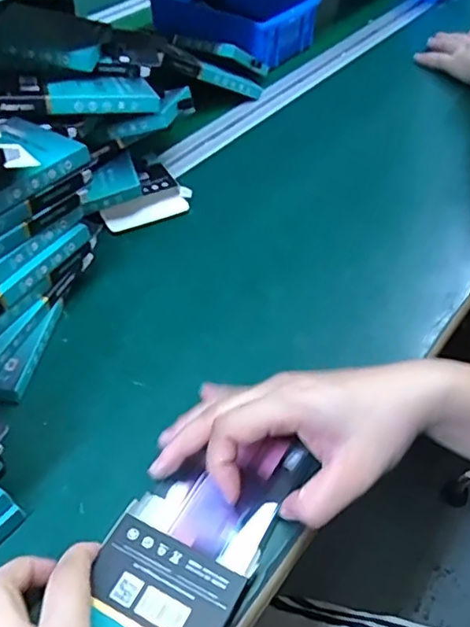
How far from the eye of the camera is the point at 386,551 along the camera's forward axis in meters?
0.98

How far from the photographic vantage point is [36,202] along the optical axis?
38.3cm

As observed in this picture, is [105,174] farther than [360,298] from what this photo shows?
Yes

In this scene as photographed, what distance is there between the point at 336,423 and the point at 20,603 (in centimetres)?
17.2

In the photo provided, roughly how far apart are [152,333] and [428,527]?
765mm

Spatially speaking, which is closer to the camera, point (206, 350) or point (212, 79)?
point (206, 350)

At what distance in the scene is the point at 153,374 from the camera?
1.297 ft

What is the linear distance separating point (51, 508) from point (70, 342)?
12.6 centimetres

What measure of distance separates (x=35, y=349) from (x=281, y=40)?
543 mm

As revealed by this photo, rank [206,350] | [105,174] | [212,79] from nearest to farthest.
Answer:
[206,350], [105,174], [212,79]

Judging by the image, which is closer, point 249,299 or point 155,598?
point 155,598

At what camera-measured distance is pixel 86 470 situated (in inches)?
13.67

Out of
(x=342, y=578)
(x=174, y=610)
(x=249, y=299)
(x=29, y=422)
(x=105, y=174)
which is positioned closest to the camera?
(x=174, y=610)

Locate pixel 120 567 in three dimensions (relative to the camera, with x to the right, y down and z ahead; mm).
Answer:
(-59, 131, 292)

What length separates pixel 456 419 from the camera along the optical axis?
0.32 meters

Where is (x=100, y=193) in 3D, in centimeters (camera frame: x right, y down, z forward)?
(-11.4, -10.2, 49.2)

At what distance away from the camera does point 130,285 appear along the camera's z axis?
468 mm

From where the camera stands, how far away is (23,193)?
0.37 metres

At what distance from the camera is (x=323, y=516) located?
294 mm

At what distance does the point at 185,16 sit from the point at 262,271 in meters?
0.44

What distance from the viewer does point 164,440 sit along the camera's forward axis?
0.34 metres

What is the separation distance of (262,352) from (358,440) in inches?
4.91

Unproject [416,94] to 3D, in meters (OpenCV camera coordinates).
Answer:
(0.221, -0.267, 0.703)
